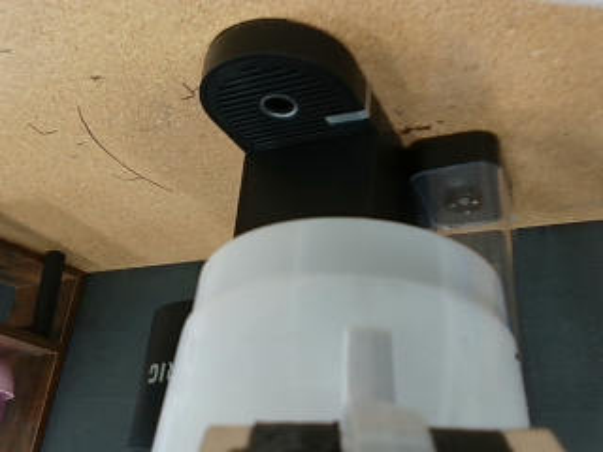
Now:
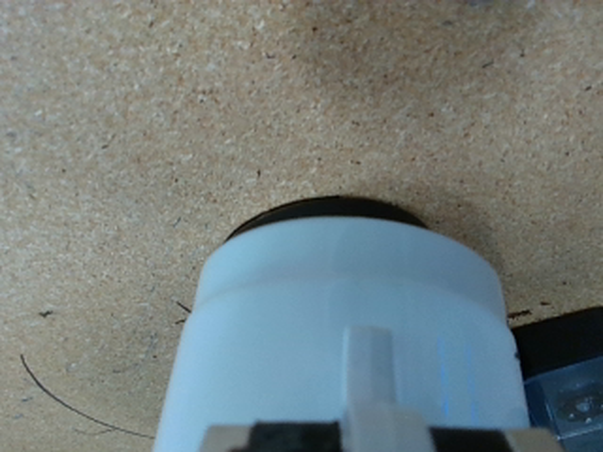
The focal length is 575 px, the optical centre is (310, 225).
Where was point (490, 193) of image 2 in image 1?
[389, 31]
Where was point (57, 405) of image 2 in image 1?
[102, 151]
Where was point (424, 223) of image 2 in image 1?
[347, 47]
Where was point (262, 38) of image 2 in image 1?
out of view
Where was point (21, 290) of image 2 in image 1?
[80, 58]
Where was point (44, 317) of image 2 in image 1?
[94, 80]
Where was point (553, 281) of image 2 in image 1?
[443, 105]
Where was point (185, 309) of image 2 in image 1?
[188, 90]
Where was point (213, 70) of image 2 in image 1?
out of view
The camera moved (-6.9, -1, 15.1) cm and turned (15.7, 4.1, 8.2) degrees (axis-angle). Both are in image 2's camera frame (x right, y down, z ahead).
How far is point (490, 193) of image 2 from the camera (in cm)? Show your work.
In image 1: (389, 31)
Lens distortion: small
With the camera's turn undone = (389, 31) rotated by (-15.7, -4.1, -8.2) degrees = (328, 190)
Shift in x = 328 − 490 = -162 px
Pixels from centre = 328 − 310 = 18 px
Depth = (focal length × move right − pixels from centre × move ahead) ÷ shift = (575 × (-6.9) − 18 × 15.1) ÷ (-162) = (-3967.5 − 271.8) ÷ (-162) = -4239.3 ÷ (-162) = 26.2 cm
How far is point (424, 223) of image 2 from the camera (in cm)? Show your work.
In image 1: (347, 47)
Lens distortion: small
With the camera's turn undone = (347, 47) rotated by (-15.7, -4.1, -8.2) degrees = (291, 209)
Shift in x = 291 − 424 = -133 px
Pixels from centre = 291 − 310 = -19 px
Depth = (focal length × move right − pixels from centre × move ahead) ÷ shift = (575 × (-6.9) − (-19) × 15.1) ÷ (-133) = (-3967.5 − (-286.9)) ÷ (-133) = -3680.6 ÷ (-133) = 27.7 cm
